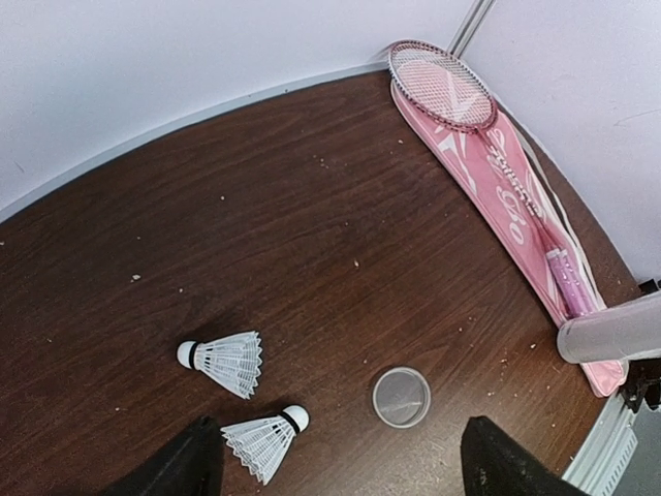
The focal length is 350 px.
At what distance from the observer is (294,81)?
525 millimetres

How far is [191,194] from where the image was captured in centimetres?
39.4

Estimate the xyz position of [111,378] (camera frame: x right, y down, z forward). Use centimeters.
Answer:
(-23.3, 12.3, 28.8)

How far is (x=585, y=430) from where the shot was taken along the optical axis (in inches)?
15.23

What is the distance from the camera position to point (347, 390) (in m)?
0.346

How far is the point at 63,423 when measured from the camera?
25.3 centimetres

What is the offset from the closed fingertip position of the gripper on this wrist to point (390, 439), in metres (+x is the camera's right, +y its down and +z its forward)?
(0.053, 0.139, 0.240)

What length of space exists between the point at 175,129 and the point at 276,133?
0.146 m

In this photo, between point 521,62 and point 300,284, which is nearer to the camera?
point 300,284

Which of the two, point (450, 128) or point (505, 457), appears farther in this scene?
point (450, 128)

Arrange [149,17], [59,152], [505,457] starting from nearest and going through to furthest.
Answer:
1. [505,457]
2. [149,17]
3. [59,152]

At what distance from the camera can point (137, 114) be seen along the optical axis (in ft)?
1.283

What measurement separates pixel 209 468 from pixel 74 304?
338 millimetres

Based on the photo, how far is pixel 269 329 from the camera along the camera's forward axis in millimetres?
353

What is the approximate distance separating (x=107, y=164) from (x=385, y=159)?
39.1 cm

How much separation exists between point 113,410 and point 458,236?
1.547 ft

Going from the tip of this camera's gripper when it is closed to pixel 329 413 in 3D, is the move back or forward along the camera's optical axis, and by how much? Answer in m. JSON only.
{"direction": "forward", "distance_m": 0.238}

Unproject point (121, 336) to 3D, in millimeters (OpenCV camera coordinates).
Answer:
(-228, 81, 309)

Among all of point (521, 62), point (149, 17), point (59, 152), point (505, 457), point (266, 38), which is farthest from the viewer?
point (521, 62)

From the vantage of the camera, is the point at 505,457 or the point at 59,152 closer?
the point at 505,457

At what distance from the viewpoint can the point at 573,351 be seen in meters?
0.395

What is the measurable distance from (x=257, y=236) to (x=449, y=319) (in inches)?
9.87

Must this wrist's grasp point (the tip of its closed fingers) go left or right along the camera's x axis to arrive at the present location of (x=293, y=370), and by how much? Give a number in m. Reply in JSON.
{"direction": "left", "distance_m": 0.048}

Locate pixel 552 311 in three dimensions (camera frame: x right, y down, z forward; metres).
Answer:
(0.313, 0.078, 0.444)

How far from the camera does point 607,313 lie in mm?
346

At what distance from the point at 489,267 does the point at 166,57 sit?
512mm

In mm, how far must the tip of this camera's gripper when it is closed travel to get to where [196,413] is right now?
269
